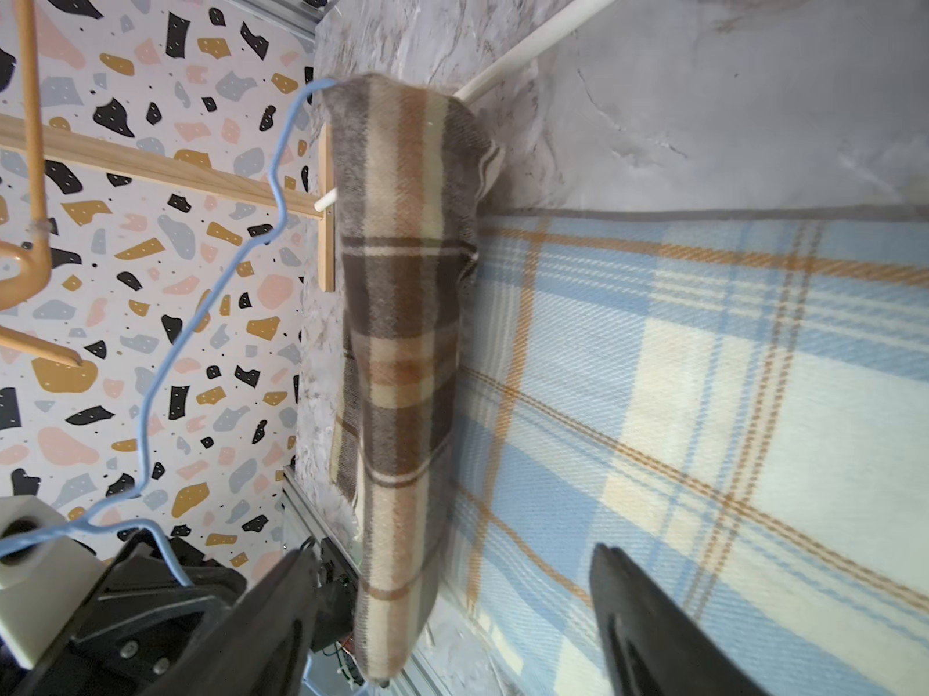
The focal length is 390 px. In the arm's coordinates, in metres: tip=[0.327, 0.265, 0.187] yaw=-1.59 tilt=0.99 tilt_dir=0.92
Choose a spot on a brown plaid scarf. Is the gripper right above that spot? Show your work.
Brown plaid scarf: at (416, 158)
Going straight down, the gripper lands at: (700, 468)
Error right in the picture ~ -0.097 m
Error up in the picture ~ 0.149 m
Picture right, in the arm's axes = (cos(yaw), sin(yaw)) = (cos(-1.59), sin(-1.59)) = (-0.019, -1.000)
Picture up, in the arm's axes = (-sin(yaw), cos(yaw)) = (1.000, -0.019)
Move = error right * picture right + error up * picture up = -0.097 * (-0.019, -1.000) + 0.149 * (1.000, -0.019) = (0.151, 0.094) m
New position = tip + move = (0.327, 0.265) + (0.151, 0.094) = (0.478, 0.359) m
Length of the move = sqrt(0.151**2 + 0.094**2) = 0.178 m
Lined up (within 0.02 m)? 0.178 >= 0.02, so no
